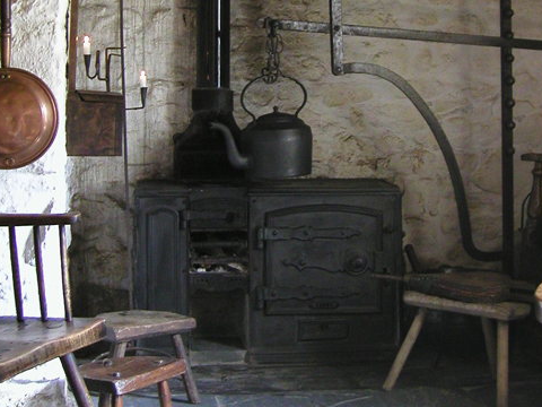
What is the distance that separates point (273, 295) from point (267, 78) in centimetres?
96

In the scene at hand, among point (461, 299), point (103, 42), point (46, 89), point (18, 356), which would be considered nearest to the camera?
point (18, 356)

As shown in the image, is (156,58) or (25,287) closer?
(25,287)

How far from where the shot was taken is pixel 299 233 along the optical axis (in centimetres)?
351

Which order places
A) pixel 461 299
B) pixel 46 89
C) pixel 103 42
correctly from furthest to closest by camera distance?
pixel 103 42
pixel 461 299
pixel 46 89

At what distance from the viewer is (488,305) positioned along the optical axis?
316 centimetres

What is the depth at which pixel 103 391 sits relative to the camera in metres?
2.47

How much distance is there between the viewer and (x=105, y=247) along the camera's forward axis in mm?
3860

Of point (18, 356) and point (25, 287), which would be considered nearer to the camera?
point (18, 356)

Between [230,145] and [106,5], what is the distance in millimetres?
876

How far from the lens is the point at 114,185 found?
384 centimetres

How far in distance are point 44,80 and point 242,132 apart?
115cm

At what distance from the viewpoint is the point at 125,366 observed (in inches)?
104

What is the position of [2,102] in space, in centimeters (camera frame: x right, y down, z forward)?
(-76, -28, 248)

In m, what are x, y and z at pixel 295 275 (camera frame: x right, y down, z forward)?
(0.10, 0.29, 3.53)

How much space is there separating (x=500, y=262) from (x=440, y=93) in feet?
2.72

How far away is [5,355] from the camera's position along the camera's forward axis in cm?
187

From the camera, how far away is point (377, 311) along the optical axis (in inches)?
141

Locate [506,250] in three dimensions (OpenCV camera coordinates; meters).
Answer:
(1.00, 0.20, 3.71)

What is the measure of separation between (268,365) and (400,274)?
2.15ft

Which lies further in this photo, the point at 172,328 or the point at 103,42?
the point at 103,42

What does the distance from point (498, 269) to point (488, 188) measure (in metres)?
0.38

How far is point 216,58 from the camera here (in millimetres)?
3679
